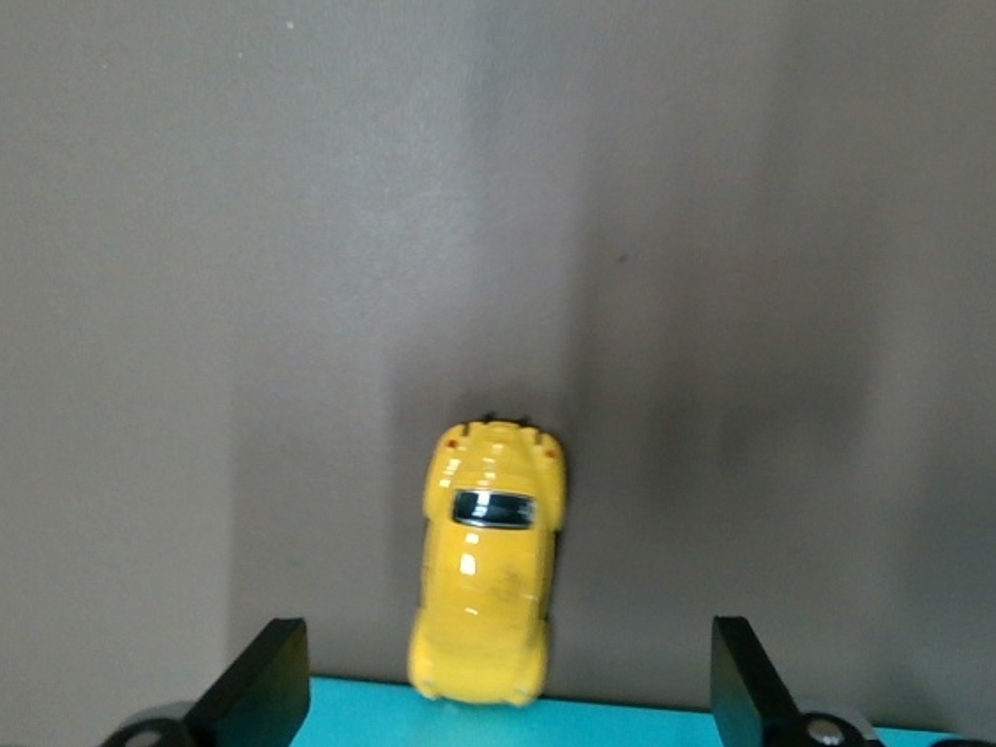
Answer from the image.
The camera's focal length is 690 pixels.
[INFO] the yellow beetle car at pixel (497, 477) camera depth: 22.1 cm.
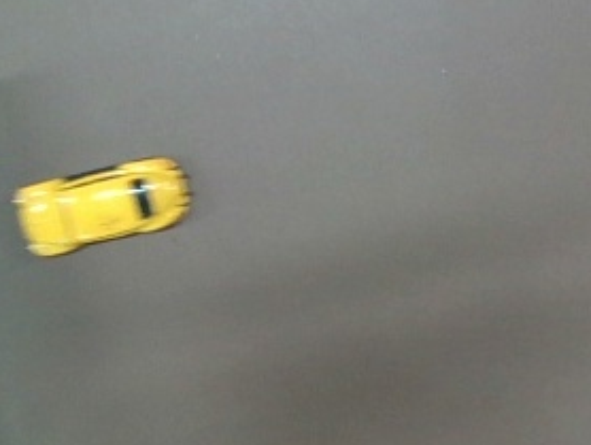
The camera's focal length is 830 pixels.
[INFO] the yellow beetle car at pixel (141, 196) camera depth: 53.9 cm.
